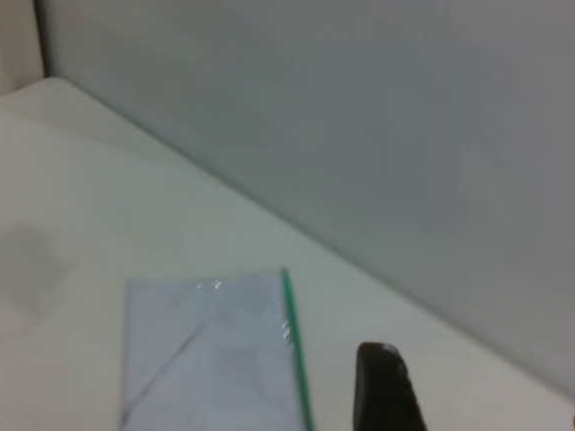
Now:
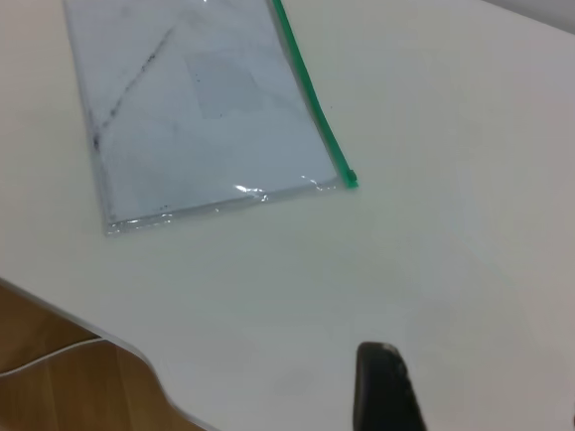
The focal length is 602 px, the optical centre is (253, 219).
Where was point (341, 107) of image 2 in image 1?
[327, 422]
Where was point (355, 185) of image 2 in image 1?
out of view
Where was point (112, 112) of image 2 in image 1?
[143, 392]
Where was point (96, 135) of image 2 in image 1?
[126, 412]
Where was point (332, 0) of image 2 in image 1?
[338, 316]
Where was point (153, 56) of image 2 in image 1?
[186, 344]
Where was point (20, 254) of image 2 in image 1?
out of view
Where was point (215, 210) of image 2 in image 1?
out of view
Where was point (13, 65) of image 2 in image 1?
[76, 333]
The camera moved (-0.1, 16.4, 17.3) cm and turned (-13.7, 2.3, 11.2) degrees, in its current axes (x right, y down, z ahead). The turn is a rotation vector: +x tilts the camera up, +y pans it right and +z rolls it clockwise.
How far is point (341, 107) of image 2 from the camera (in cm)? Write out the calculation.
In image 1: (327, 422)
Lens distortion: small
Corrected for the turn = (327, 422) rotated by (13.7, -2.3, -11.2) degrees = (322, 257)
Disparity in y = 257 - 107 = 150 px
Pixels from centre = 257 - 219 = 38 px
Depth = (focal length × move down - pixels from centre × move ahead) / disparity = (602 × 16.4 - 38 × 17.3) / 150 = (9872.8 - 657.4) / 150 = 9215.4 / 150 = 61.4 cm
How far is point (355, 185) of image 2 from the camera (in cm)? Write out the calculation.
In image 1: out of view, so can't triangulate
Estimated depth ≈ 57.2 cm
